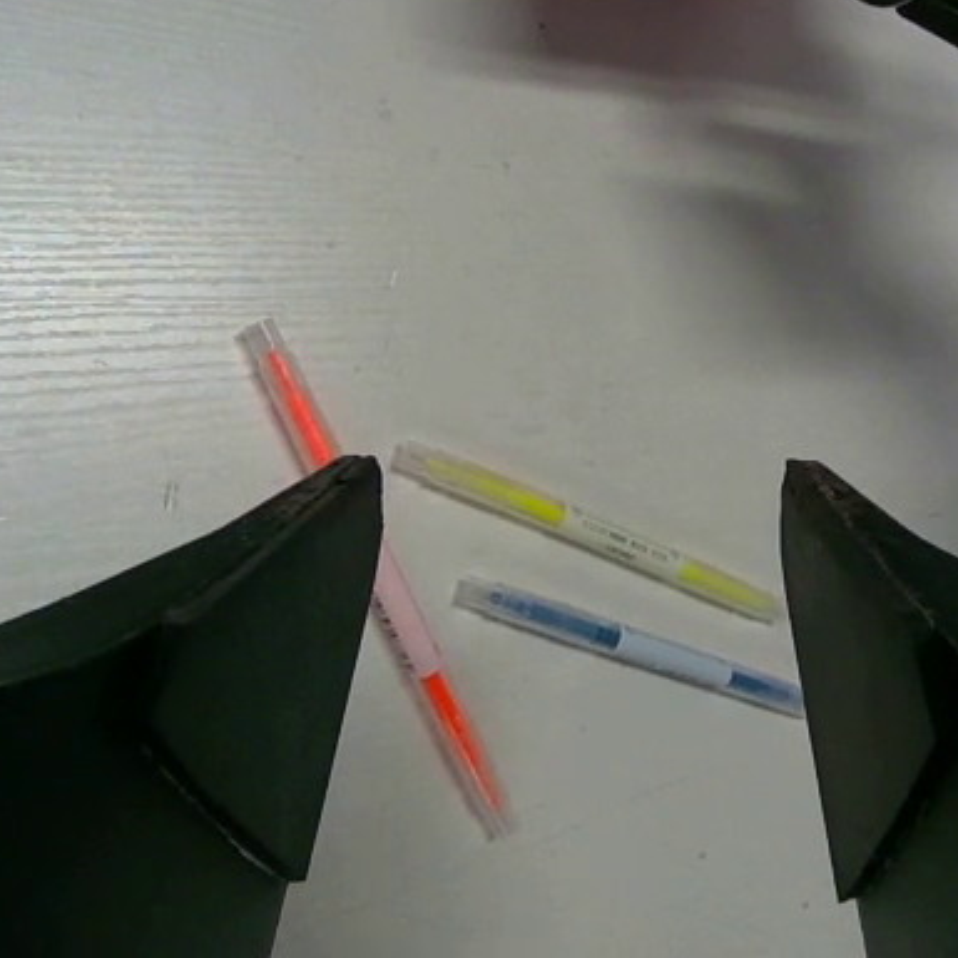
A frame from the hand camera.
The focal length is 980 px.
Based on this wrist cam shot, is the light-blue pen left of where the TCP is now? (yes/no) Yes.
How far are the tips of the gripper jaws from the orange marker? No need to be exact. 13cm.
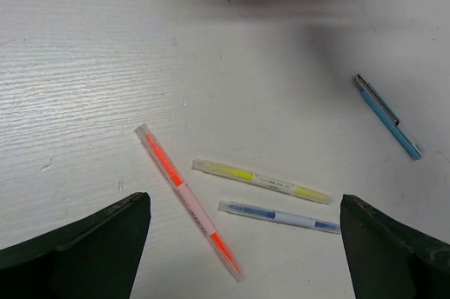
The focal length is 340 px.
Based on this wrist cam shot, is the orange marker left of where the TCP is now? (yes/no) Yes.
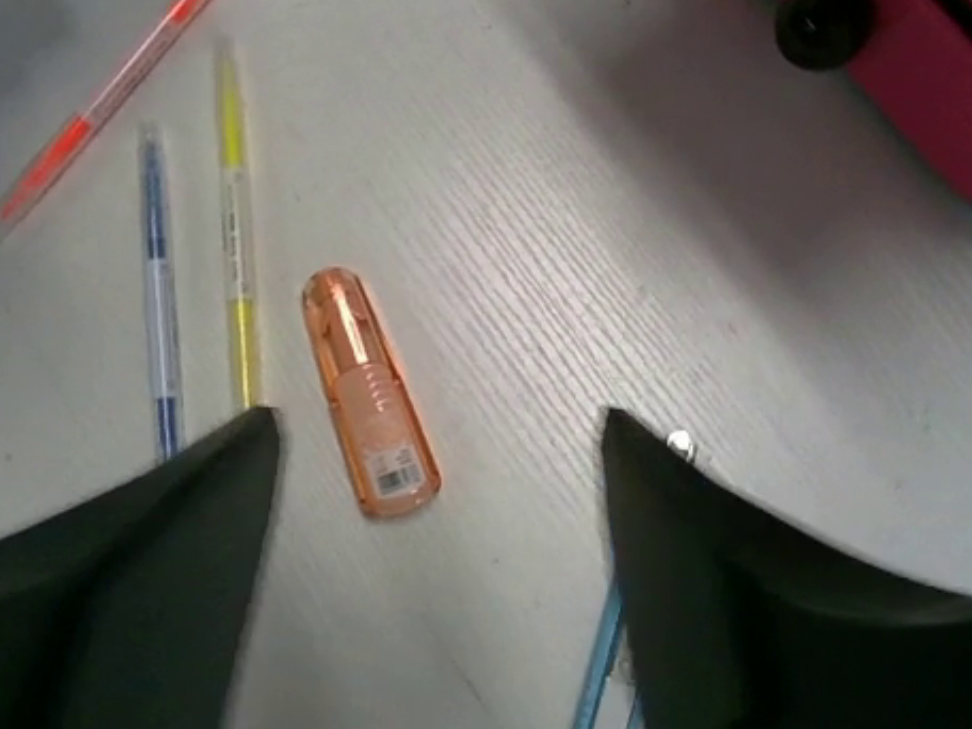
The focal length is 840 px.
Based on this wrist cam shot, is the blue pen at (163, 331) left of where the TCP is now? (yes/no) Yes.
